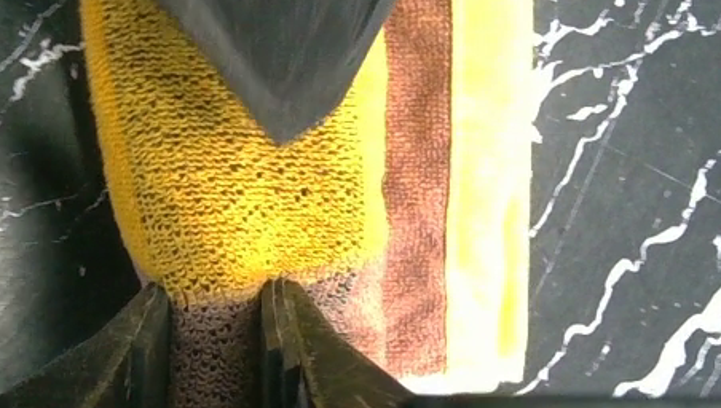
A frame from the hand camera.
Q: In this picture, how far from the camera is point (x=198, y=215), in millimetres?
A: 127 millimetres
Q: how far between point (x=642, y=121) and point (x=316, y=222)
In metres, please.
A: 0.123 metres
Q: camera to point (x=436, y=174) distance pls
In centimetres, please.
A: 16.6 centimetres
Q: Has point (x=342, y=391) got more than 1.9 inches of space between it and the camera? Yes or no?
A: yes
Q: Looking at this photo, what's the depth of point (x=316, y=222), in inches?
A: 5.3 inches
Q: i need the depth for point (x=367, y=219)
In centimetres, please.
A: 14.1 centimetres
